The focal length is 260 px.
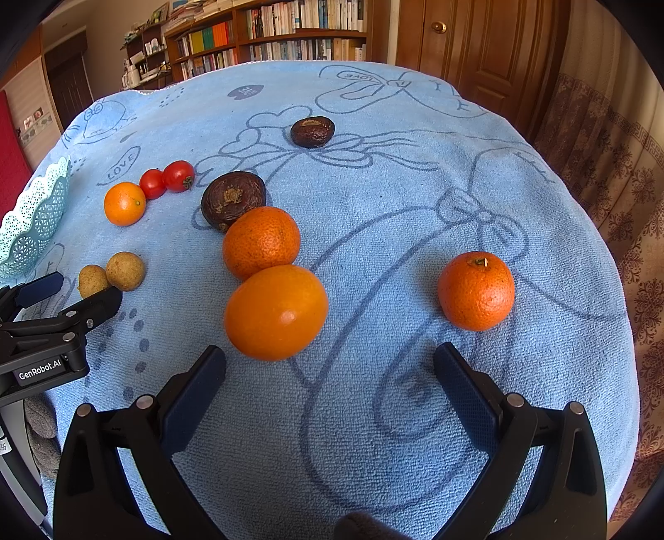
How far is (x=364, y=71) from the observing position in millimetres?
365

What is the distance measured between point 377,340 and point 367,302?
0.066 ft

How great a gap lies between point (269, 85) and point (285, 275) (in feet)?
1.33

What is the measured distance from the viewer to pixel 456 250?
0.14m

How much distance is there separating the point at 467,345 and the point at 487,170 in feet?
0.52

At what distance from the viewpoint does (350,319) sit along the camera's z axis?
0.12m

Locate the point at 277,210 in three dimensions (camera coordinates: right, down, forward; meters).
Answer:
(-0.025, -0.030, 0.118)

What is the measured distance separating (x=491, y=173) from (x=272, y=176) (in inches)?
7.13

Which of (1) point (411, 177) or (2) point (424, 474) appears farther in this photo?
(1) point (411, 177)

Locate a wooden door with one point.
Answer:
(477, 50)

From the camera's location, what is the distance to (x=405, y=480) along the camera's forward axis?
0.07 metres

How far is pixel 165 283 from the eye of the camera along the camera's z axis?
131 millimetres

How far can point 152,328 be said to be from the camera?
0.11m

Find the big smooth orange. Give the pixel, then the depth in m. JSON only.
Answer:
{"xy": [276, 311], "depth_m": 0.090}

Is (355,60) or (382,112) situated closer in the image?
(382,112)

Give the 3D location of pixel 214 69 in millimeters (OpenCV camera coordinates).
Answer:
(-806, -1424, 1223)

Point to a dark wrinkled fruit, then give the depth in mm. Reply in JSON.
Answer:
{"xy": [232, 199], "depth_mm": 140}

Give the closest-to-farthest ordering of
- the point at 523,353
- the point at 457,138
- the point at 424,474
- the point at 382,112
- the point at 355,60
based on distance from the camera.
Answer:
the point at 424,474
the point at 523,353
the point at 457,138
the point at 382,112
the point at 355,60

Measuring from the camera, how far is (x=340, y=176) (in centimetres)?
18.2

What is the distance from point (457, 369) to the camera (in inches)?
3.25

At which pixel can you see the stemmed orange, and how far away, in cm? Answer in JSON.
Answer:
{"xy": [476, 291], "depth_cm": 9.4}
